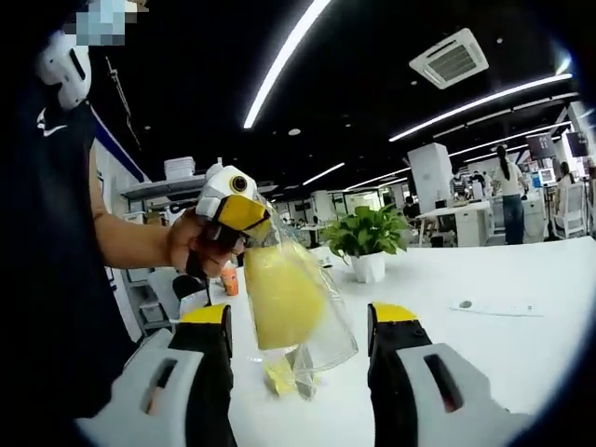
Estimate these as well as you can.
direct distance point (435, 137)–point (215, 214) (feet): 19.1
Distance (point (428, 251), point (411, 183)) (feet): 17.2
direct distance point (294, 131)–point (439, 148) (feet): 13.3
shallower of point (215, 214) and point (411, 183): point (215, 214)
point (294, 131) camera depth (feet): 11.4
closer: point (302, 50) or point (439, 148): point (302, 50)
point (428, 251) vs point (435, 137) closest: point (428, 251)
